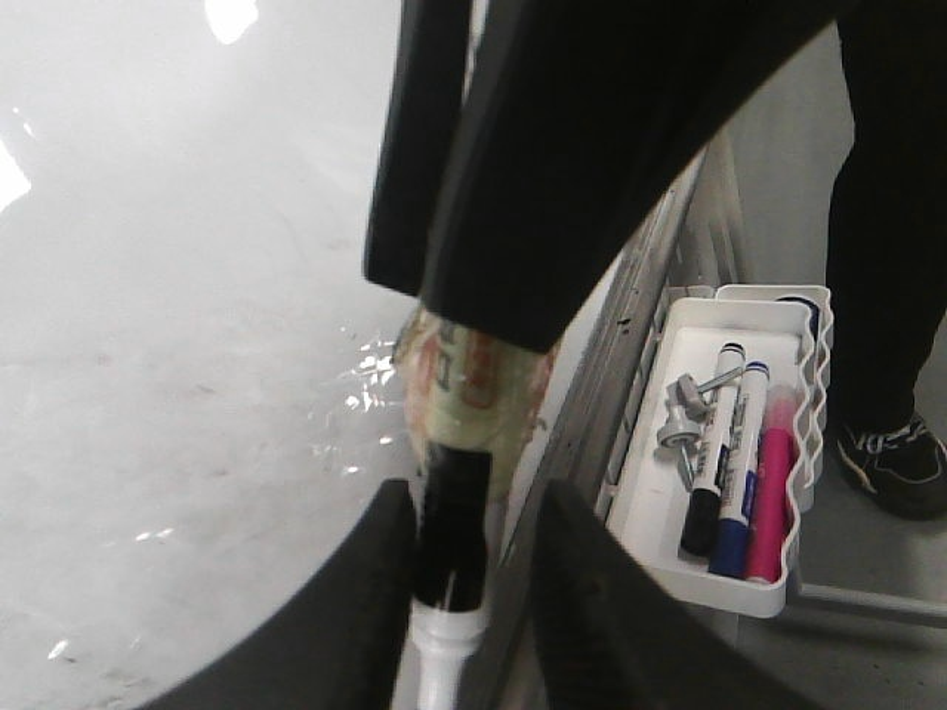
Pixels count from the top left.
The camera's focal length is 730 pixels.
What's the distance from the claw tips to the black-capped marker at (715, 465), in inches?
12.2 inches
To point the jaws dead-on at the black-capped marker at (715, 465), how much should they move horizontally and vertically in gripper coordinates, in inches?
right: 5.2 inches, then down: 5.4 inches
